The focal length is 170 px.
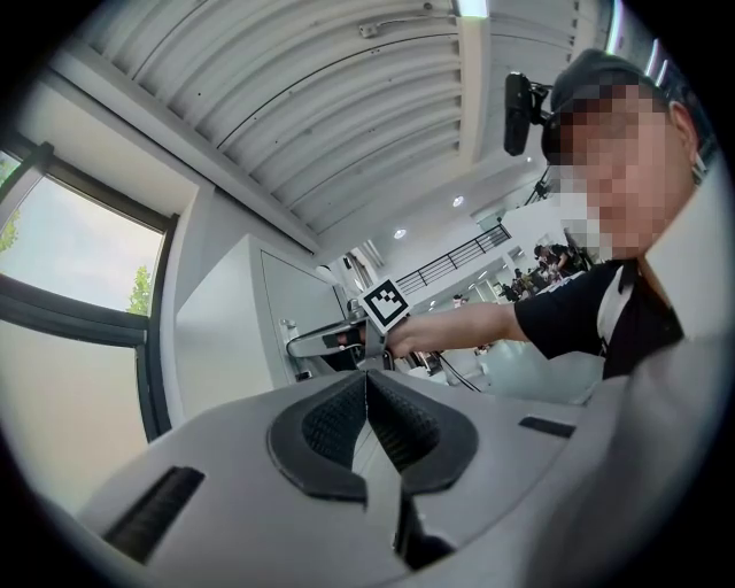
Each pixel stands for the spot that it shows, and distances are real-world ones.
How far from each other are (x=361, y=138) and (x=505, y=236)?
282.70 inches

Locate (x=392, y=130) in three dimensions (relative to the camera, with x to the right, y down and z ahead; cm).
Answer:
(20.8, -127.6, 108.4)

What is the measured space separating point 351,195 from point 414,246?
228.06 inches

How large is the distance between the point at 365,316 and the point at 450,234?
740.0cm

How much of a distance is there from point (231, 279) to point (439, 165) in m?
2.080

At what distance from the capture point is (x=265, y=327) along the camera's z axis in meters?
0.238

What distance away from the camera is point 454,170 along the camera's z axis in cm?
148.3

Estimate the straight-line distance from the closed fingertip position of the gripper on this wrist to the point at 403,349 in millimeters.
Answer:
157

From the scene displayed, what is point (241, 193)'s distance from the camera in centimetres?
90.7

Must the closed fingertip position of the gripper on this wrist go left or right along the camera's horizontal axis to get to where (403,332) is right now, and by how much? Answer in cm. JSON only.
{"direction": "right", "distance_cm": 4.8}

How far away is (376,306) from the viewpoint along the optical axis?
0.237m

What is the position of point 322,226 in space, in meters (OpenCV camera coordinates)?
(-0.474, -0.682, 1.778)

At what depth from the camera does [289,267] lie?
38.6cm

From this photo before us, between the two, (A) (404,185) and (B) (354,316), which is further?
(A) (404,185)

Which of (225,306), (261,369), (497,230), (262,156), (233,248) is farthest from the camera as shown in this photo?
(497,230)

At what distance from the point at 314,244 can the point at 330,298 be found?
4.394 feet

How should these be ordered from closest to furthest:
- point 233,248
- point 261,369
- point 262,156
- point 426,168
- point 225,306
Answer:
1. point 261,369
2. point 225,306
3. point 233,248
4. point 262,156
5. point 426,168

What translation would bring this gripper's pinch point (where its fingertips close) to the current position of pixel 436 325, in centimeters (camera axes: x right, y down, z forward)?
(10.4, 0.3, 14.9)

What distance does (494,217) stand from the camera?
18.673 feet

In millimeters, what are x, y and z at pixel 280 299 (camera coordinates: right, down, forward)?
(-158, 17, 303)

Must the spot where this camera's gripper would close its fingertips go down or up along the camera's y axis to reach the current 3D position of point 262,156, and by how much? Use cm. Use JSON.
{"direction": "up", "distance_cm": 97.6}

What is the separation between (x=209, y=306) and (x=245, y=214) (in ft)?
3.463

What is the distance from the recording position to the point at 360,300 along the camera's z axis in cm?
23.2

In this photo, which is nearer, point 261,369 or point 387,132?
point 261,369

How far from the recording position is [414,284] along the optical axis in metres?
7.113

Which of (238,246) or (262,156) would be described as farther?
(262,156)

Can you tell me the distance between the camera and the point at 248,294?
24.9 centimetres
